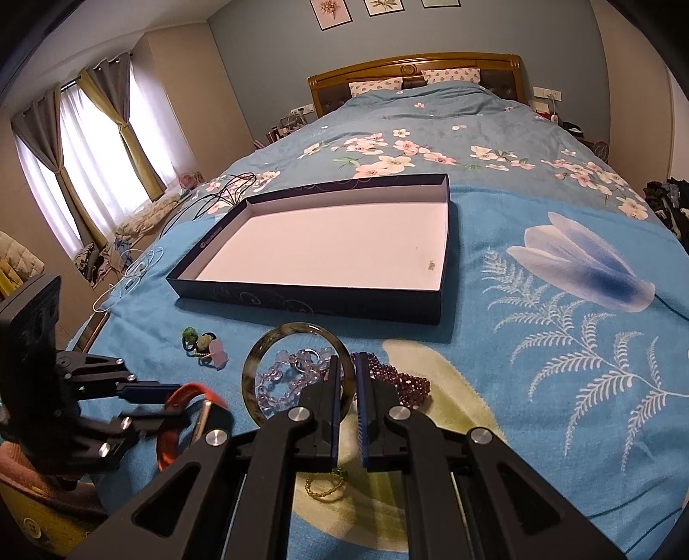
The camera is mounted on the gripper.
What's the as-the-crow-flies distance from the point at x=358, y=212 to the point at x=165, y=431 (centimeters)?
29 centimeters
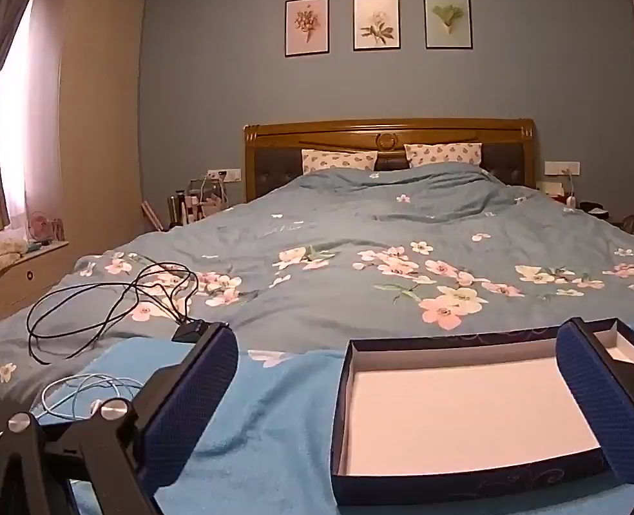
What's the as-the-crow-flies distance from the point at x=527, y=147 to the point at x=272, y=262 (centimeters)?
183 centimeters
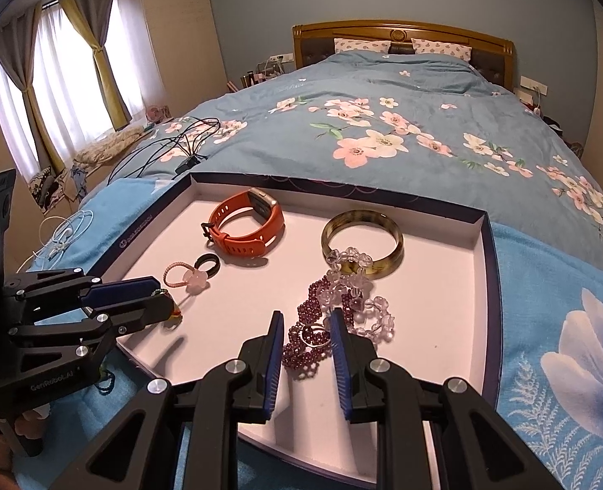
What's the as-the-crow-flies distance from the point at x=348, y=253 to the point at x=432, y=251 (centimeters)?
7 centimeters
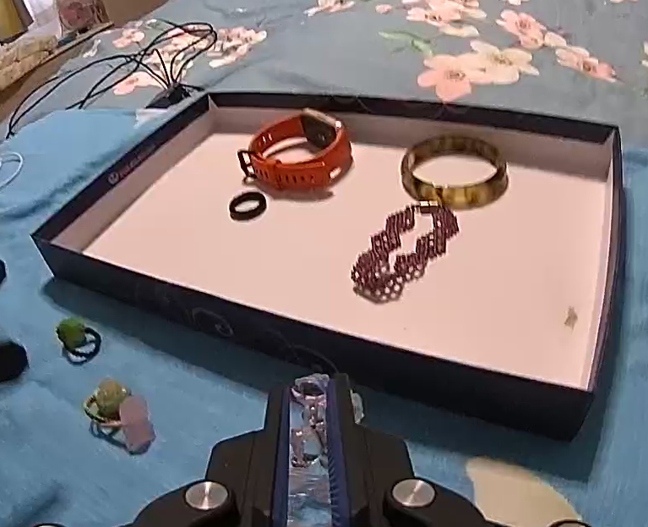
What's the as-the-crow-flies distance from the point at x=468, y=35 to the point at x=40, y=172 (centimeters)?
52 centimeters
